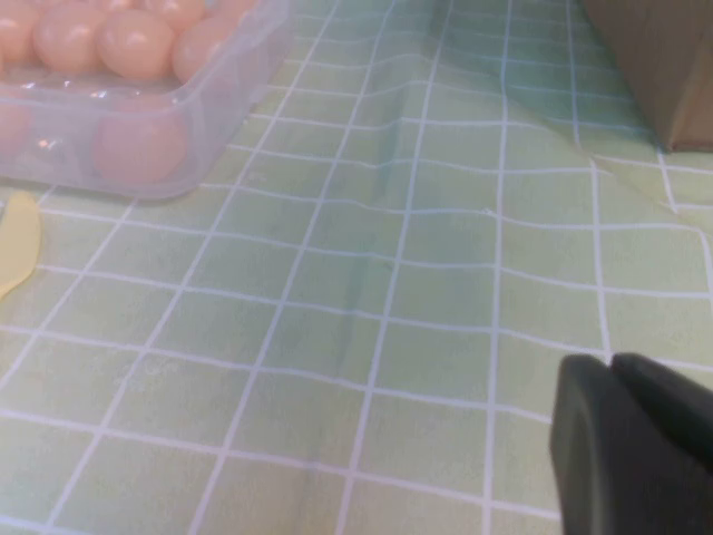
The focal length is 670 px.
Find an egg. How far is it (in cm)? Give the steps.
Position in the image: (135, 41)
Edge pixels: (97, 39), (170, 49)
Apparent size = sqrt((170 - 97)**2 + (49 - 39)**2) = 74 px
Physical size ~ 4.5 cm
Distance from the camera = focal length * physical size / apparent size = 670 * 4.5 / 74 = 40.7 cm
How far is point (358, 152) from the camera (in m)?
0.40
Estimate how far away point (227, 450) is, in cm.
24.8
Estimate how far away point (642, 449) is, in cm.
8.2
